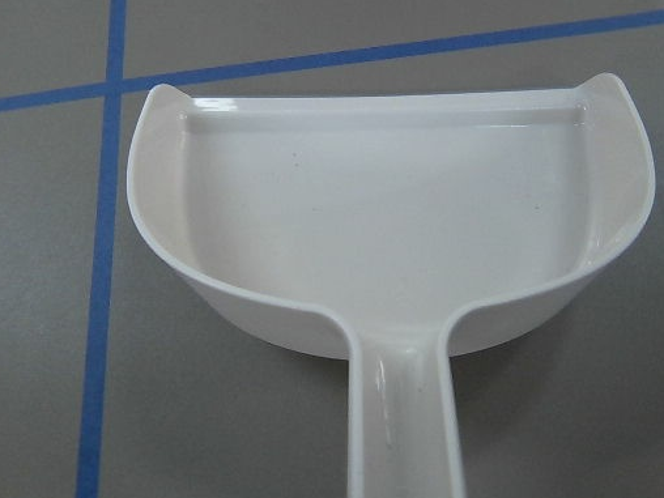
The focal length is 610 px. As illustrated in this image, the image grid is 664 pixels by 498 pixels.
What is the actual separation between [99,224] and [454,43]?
0.221 metres

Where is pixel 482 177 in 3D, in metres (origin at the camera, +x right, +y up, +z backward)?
(0.074, 0.035, -0.293)

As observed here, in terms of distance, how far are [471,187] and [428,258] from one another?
43 millimetres

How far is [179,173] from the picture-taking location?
0.960 ft

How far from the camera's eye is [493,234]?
28.2cm

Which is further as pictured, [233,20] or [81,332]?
[233,20]

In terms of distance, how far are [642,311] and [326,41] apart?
0.746 feet

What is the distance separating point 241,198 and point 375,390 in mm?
154

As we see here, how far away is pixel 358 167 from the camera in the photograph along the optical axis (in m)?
0.301

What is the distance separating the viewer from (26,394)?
297 millimetres

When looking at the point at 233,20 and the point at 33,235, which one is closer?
the point at 33,235

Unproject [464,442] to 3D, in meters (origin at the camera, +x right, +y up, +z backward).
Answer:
(0.058, -0.085, -0.266)

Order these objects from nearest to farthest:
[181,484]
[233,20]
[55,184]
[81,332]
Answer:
[181,484] < [81,332] < [55,184] < [233,20]

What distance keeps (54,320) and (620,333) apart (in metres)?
0.272

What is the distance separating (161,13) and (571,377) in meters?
0.314

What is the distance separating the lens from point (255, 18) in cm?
36.9

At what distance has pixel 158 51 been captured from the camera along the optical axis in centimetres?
36.6

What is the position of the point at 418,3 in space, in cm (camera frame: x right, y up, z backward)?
(5.3, 14.9, -36.2)

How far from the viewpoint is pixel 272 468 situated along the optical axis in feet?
0.891

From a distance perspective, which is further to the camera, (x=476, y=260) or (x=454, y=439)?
(x=476, y=260)

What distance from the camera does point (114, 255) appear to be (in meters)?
0.319

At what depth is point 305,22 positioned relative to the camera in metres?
0.365

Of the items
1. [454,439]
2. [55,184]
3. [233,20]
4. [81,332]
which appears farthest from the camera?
[233,20]
